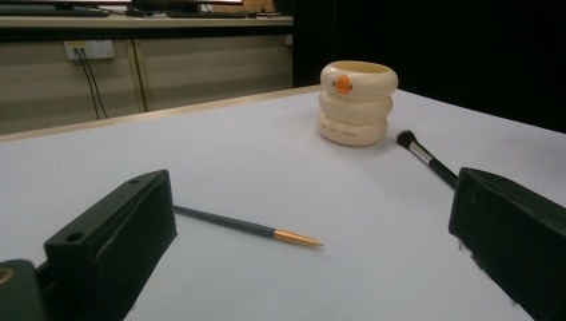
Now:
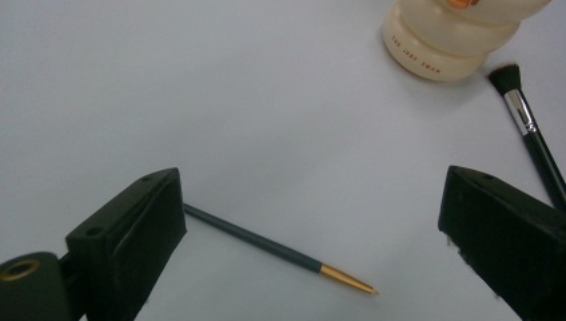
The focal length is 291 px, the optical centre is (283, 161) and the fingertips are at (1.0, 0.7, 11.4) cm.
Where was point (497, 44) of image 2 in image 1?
[385, 112]
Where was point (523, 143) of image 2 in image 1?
[429, 168]
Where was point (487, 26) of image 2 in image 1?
[371, 101]
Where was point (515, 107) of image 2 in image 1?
[417, 151]
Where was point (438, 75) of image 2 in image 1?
[356, 139]
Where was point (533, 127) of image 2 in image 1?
[431, 157]
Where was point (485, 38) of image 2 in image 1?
[374, 108]
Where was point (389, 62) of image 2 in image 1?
[325, 141]
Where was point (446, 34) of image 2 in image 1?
[348, 110]
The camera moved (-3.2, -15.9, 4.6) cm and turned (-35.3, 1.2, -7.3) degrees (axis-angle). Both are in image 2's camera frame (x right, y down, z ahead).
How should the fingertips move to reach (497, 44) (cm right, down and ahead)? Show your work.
In image 1: (385, 112)
Lens distortion: small
Corrected for the turn = (385, 112) rotated by (35.3, -1.2, 7.3) degrees = (435, -104)
Disparity in y = -104 - 44 = -148 px
Pixels from centre = -104 - 161 = -265 px
Depth = (focal length * move down - pixels from centre * move ahead) / disparity = (291 * (-15.9) - (-265) * 4.6) / (-148) = (-4626.9 - (-1219)) / (-148) = -3407.9 / (-148) = 23.0 cm
Right of the camera ~ 17.1 cm
Down from the camera ~ -9.3 cm
Offset = (right, down, depth) - fingertips = (17.1, -9.3, 23.0) - (1.0, 0.7, 11.4) = (16.1, -10.0, 11.6) cm
Would the fingertips close on that exact spot? no
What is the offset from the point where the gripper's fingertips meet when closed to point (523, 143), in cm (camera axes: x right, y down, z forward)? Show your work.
In image 1: (429, 168)
Lens distortion: small
Corrected for the turn = (429, 168) rotated by (35.3, -1.2, 7.3) degrees = (457, -9)
Disparity in y = -9 - 143 = -152 px
Pixels from centre = -9 - 161 = -170 px
Depth = (focal length * move down - pixels from centre * move ahead) / disparity = (291 * (-15.9) - (-170) * 4.6) / (-152) = (-4626.9 - (-782)) / (-152) = -3844.9 / (-152) = 25.3 cm
Right of the camera ~ 21.2 cm
Down from the camera ~ -1.5 cm
Offset = (right, down, depth) - fingertips = (21.2, -1.5, 25.3) - (1.0, 0.7, 11.4) = (20.2, -2.2, 13.9) cm
Would the fingertips close on that exact spot? no
